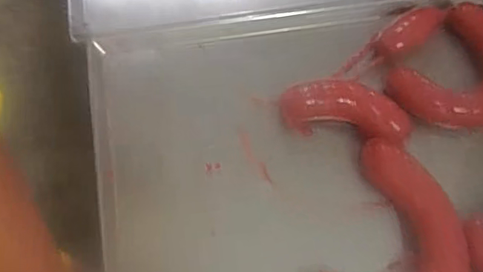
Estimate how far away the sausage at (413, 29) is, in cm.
52.8
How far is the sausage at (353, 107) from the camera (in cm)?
47.5
